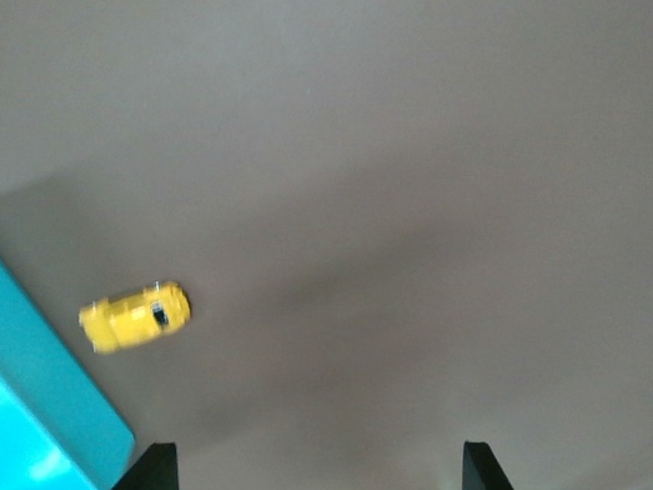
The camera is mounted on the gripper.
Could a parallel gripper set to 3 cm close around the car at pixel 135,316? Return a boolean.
False

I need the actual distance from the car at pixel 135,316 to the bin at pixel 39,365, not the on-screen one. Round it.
10 cm

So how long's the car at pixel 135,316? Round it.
11 cm

